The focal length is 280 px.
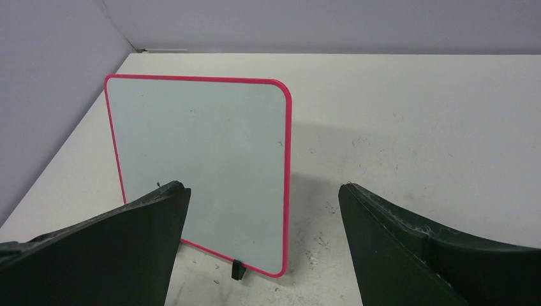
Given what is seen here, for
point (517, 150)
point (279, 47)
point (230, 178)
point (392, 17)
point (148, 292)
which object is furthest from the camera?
point (279, 47)

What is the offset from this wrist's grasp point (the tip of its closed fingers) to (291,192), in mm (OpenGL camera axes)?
(44, -54, -351)

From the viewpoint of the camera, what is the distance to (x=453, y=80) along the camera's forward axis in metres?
0.53

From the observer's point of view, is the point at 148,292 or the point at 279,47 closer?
the point at 148,292

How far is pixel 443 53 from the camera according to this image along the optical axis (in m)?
0.58

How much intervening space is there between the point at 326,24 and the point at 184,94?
1.280ft

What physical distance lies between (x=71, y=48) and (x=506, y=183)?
102.2 cm

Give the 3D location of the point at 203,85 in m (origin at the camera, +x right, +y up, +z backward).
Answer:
(-0.086, 0.088, -0.365)

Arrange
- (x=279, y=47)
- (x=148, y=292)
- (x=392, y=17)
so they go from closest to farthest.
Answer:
(x=148, y=292) < (x=392, y=17) < (x=279, y=47)

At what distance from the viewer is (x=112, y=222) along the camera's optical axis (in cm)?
8.5

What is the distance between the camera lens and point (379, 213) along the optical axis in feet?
0.32

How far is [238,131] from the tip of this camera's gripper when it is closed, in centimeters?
21.3

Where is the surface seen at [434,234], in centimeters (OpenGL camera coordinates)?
(4.6, -2.2, -7.5)

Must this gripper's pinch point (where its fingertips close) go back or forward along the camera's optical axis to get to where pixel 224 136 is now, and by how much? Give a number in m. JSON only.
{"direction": "forward", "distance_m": 0.217}

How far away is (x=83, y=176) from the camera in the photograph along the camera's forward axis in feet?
2.20

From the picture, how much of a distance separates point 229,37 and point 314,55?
0.790 feet

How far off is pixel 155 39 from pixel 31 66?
0.33m

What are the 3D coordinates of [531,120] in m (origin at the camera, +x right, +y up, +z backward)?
(0.436, 0.054, -0.453)

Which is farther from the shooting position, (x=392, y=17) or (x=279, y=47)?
(x=279, y=47)

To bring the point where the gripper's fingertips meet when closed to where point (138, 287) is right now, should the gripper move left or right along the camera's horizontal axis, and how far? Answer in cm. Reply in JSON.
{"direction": "left", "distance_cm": 4.0}

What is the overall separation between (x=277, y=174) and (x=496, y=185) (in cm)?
34.5

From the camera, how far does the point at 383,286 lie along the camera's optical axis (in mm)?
94

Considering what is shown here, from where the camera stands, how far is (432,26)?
1.757 feet

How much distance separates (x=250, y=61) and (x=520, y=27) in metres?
0.55

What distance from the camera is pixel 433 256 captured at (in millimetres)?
65

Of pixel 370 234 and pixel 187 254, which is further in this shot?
pixel 187 254

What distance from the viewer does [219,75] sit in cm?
72.5
